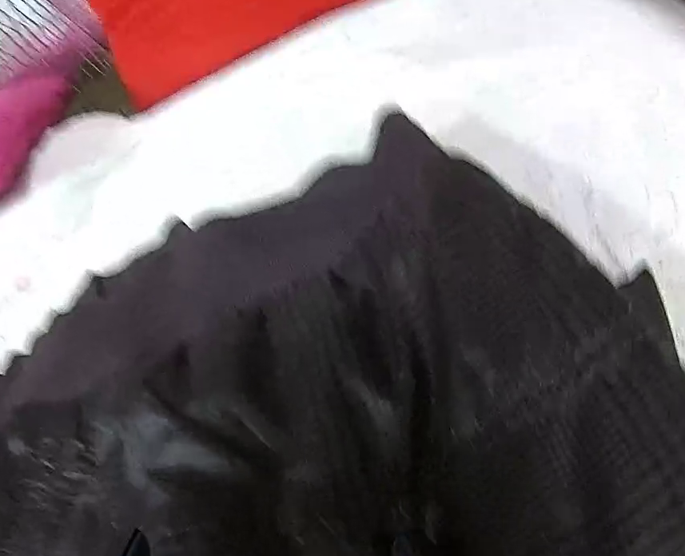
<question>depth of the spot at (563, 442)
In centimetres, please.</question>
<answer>10.6 centimeters</answer>
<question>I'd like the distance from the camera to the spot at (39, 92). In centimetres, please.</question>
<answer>63.6 centimeters</answer>
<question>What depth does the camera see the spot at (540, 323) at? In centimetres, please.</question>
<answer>12.8 centimeters</answer>
